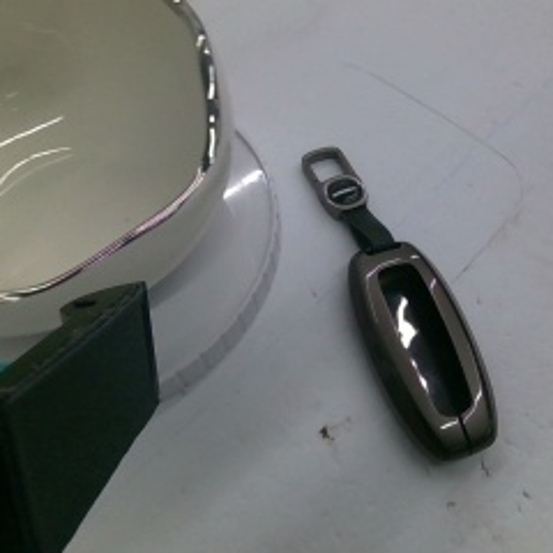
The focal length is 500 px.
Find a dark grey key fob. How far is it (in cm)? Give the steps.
Location: (413, 328)
Edges: (357, 318), (441, 280)
Size in pixels = √((441 − 357)² + (318 − 280)²) = 92 px
True size ≈ 3.7 cm
Depth = focal length × true size ÷ size in pixels = 500 × 3.7 ÷ 92 = 20.1 cm
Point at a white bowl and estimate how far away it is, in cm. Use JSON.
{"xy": [44, 127], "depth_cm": 21.2}
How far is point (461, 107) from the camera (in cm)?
28.1
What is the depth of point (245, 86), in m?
0.28
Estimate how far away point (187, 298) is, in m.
0.19
